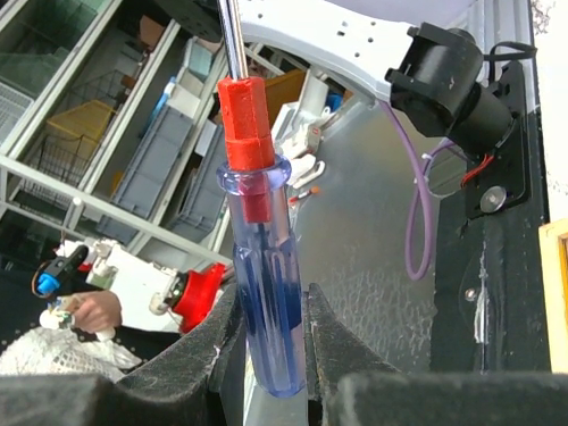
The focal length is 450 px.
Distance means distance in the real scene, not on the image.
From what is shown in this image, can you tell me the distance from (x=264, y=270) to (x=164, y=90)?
2.485 m

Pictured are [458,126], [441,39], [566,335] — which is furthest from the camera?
[458,126]

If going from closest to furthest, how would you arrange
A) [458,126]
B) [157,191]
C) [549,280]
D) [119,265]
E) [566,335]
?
[566,335] < [549,280] < [458,126] < [119,265] < [157,191]

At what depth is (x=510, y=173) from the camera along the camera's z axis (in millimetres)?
440

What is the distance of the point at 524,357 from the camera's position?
0.344 metres

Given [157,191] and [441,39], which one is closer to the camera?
[441,39]

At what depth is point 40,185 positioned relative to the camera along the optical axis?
6.831 feet

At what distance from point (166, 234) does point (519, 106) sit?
5.829 feet

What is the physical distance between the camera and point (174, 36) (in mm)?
2572

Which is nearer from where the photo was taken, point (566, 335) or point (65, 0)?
point (566, 335)

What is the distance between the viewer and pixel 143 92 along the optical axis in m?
2.287

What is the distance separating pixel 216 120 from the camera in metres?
2.501

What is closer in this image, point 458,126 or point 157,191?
point 458,126

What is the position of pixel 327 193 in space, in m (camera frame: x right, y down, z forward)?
(0.081, -0.035, 0.825)

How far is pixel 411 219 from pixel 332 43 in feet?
0.765

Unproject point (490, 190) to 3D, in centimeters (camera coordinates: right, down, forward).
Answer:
(21.4, -2.4, 45.3)

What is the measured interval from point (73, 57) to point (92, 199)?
71.6cm

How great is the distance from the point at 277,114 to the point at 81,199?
107.4 centimetres

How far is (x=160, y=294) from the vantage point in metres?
1.050

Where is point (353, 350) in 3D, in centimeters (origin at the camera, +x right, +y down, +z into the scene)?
(1.4, 2.7, 8.5)

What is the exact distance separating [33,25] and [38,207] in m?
0.910

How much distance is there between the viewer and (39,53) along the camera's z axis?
7.468ft

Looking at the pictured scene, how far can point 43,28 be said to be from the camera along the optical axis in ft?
7.562
